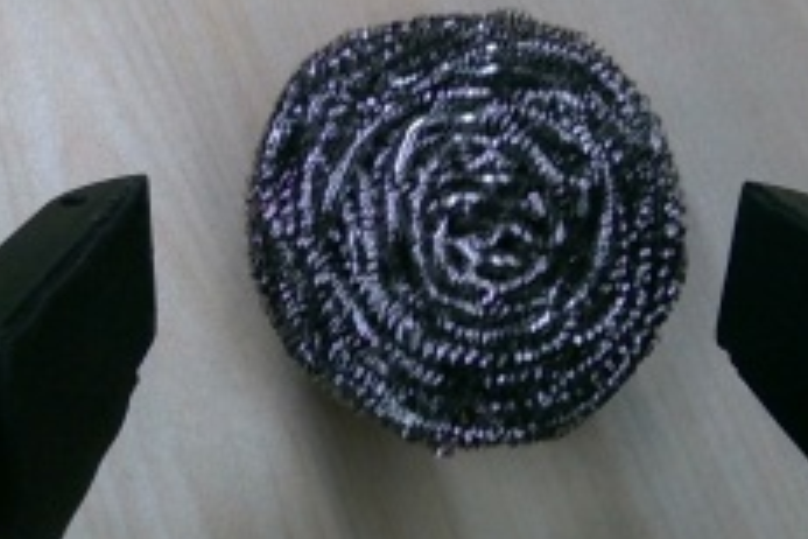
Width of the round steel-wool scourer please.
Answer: Around 5.6 centimeters
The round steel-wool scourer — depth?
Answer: Around 9.5 centimeters
